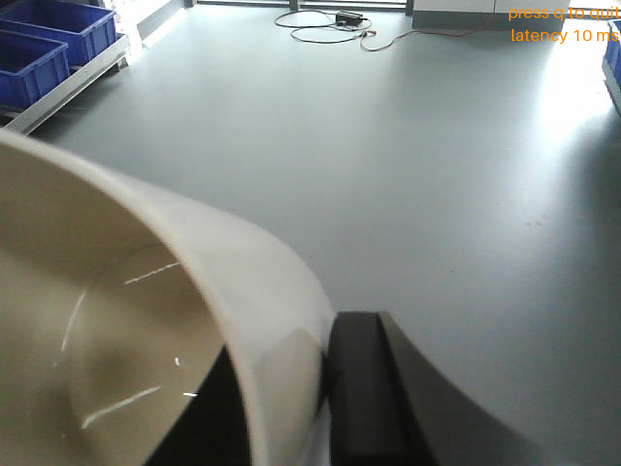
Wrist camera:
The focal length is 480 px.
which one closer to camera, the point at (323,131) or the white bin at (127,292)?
the white bin at (127,292)
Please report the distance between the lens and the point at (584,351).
1.23 meters
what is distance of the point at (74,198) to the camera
0.13 meters
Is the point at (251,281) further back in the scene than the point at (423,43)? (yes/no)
no
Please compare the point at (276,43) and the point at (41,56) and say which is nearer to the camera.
the point at (41,56)
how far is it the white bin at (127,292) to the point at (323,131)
2.01 meters
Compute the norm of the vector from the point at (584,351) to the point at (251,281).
1.39 meters
